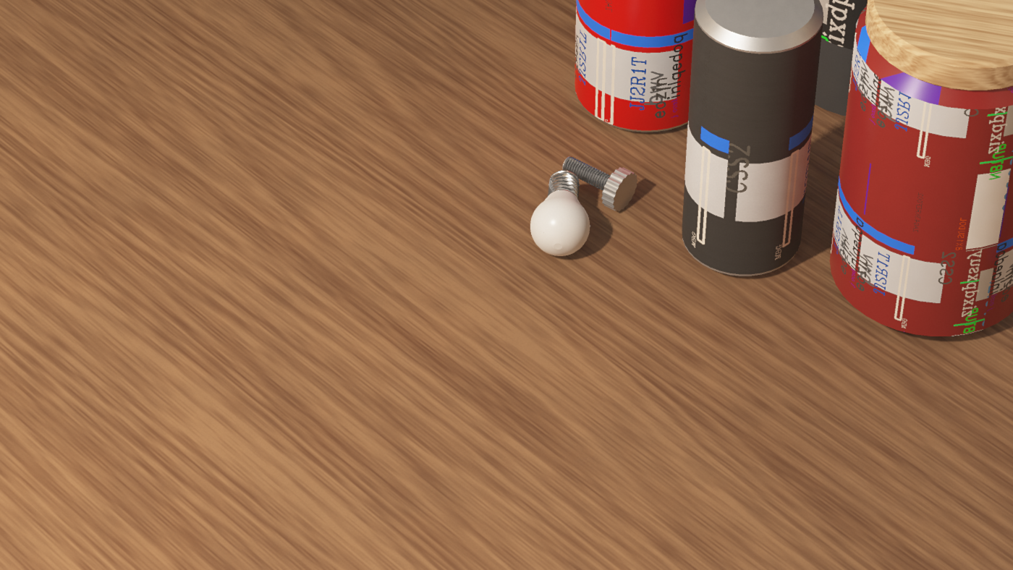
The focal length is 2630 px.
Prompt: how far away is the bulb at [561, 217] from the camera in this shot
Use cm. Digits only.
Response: 115.3

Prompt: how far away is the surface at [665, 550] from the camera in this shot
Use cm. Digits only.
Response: 104.8

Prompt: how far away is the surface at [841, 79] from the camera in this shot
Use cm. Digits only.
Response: 122.6

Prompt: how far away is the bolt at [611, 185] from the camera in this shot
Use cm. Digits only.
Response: 118.1

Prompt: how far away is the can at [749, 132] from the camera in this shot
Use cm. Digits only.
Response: 109.8

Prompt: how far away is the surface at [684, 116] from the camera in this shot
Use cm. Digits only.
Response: 122.6

